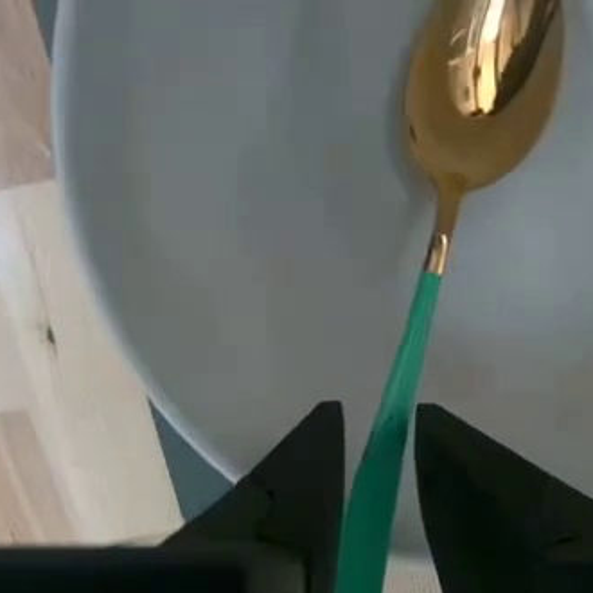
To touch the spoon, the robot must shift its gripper 2.6 cm right, 6.9 cm up and 4.5 cm forward.
